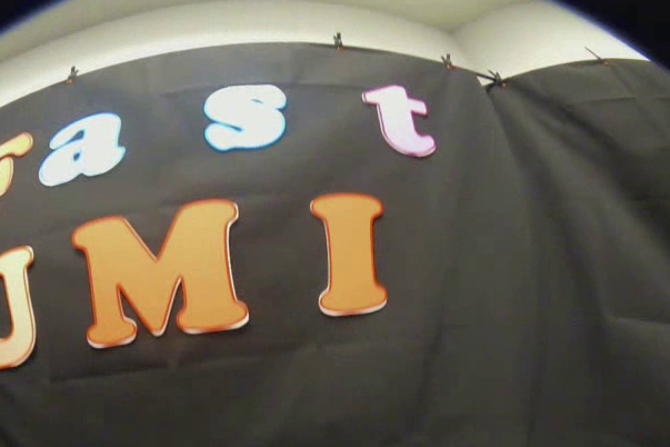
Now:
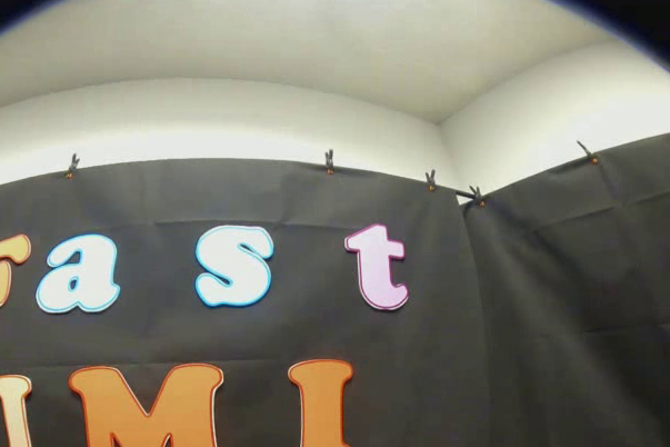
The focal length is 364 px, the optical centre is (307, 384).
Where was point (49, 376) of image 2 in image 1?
[52, 241]
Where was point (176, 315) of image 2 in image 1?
[184, 163]
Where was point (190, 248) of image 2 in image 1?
[198, 106]
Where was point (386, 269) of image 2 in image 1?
[409, 121]
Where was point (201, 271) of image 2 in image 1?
[210, 123]
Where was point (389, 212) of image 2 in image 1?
[407, 80]
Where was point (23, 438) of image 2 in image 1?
[26, 312]
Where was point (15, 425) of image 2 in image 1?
[17, 300]
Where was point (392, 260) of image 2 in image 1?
[415, 115]
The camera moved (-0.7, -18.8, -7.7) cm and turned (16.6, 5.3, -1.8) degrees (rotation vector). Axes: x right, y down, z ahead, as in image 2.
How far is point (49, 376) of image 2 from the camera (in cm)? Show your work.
Match in image 1: (52, 241)
Lens distortion: too large to triangulate
Depth ~ 75.1 cm
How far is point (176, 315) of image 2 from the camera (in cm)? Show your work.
Match in image 1: (184, 163)
Lens distortion: too large to triangulate
Depth ~ 85.3 cm
